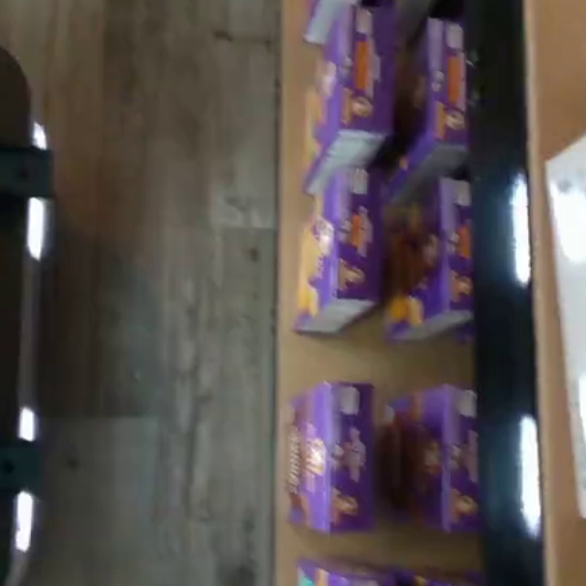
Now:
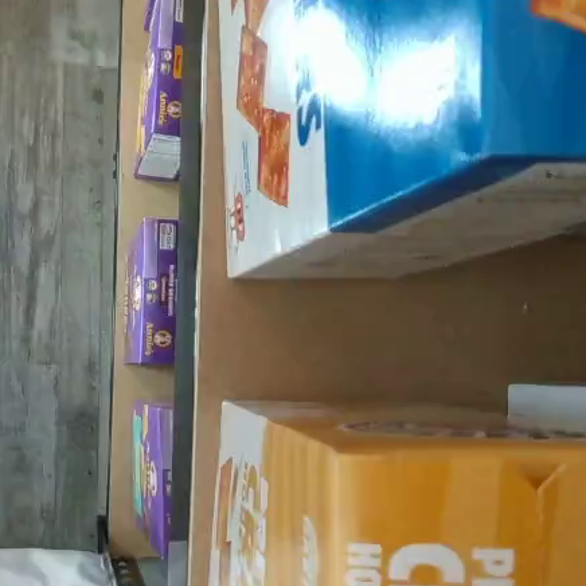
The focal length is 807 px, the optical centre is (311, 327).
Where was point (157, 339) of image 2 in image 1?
[343, 506]
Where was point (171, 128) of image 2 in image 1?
[350, 294]
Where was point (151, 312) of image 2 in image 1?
[337, 478]
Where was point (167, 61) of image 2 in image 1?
[345, 230]
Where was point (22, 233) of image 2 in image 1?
[183, 390]
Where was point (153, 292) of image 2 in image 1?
[339, 457]
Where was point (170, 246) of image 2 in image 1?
[353, 411]
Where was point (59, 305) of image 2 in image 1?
[218, 461]
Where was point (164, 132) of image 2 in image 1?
[344, 298]
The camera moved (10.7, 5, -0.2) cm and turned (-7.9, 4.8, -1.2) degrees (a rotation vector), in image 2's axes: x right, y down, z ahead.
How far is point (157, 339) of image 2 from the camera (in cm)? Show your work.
In image 1: (343, 506)
Lens distortion: small
Without the rotation = (343, 506) rotated by (7.9, -4.8, 1.2) degrees = (273, 392)
Disparity in x = 273 - 157 = 116 px
Pixels from centre = 273 - 311 = -38 px
Depth = (focal length * move right - pixels from centre * move ahead) / disparity = (807 * 10.7 - (-38) * (-0.2)) / 116 = (8634.9 - 7.6) / 116 = 8627.3 / 116 = 74.4 cm
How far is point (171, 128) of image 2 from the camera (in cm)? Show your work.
In image 1: (350, 294)
Lens distortion: small
Without the rotation = (350, 294) rotated by (7.9, -4.8, 1.2) degrees = (284, 181)
Disparity in x = 284 - 171 = 113 px
Pixels from centre = 284 - 311 = -27 px
Depth = (focal length * move right - pixels from centre * move ahead) / disparity = (807 * 10.7 - (-27) * (-0.2)) / 113 = (8634.9 - 5.4) / 113 = 8629.5 / 113 = 76.4 cm
